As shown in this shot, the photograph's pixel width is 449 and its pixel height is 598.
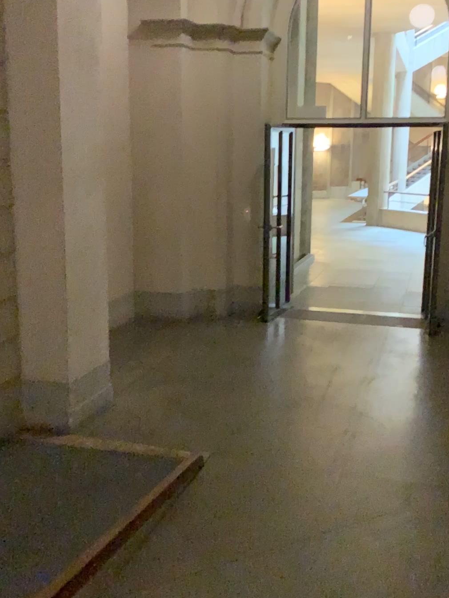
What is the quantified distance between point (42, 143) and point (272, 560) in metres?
2.73

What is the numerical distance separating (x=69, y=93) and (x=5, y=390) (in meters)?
1.87

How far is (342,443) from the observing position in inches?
175

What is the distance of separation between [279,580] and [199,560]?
14.7 inches

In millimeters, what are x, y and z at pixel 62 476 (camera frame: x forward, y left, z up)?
(3830, 858, -944)

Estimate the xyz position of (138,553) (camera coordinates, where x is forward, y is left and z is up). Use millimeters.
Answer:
(3216, 379, -1135)

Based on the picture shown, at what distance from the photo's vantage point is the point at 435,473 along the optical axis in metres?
4.01

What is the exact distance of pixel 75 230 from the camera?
446 centimetres

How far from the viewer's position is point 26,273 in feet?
14.8

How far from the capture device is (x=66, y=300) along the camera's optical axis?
446cm

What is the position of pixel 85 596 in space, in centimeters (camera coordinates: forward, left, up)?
(290, 55, -119)

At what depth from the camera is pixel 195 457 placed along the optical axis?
13.5 feet

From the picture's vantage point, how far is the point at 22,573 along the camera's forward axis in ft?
9.31

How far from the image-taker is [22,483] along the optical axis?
3735 millimetres

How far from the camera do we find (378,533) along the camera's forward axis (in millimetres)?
3405
